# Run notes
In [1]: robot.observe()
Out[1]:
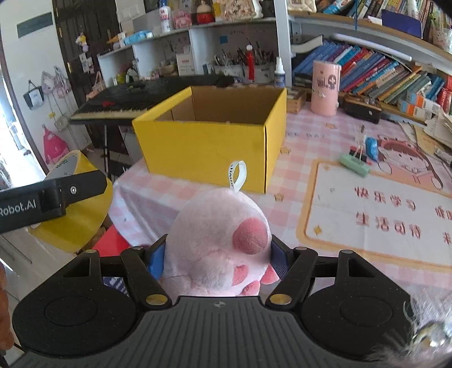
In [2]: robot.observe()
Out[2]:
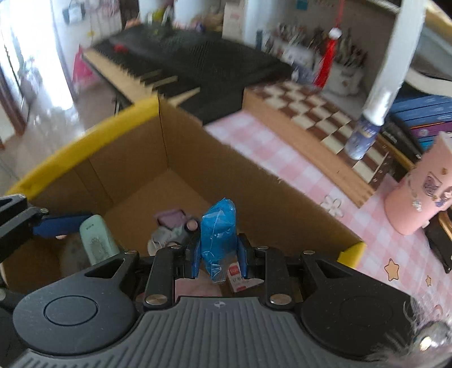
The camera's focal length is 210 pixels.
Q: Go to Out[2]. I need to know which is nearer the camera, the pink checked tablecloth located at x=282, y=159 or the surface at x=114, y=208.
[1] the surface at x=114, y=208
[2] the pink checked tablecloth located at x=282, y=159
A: 1
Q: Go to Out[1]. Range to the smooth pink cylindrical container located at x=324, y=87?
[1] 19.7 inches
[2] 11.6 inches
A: 1
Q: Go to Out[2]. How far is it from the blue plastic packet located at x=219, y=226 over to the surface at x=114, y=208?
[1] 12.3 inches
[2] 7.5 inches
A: 2
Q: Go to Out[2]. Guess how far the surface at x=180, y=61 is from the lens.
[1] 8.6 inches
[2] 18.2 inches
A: 2
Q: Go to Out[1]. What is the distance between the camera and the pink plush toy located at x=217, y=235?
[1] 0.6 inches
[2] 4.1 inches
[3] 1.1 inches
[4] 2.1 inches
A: 2
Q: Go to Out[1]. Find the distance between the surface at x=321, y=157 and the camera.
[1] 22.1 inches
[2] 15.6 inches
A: 2
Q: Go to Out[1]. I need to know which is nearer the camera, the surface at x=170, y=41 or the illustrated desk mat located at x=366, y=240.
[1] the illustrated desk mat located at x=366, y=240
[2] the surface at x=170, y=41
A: 1
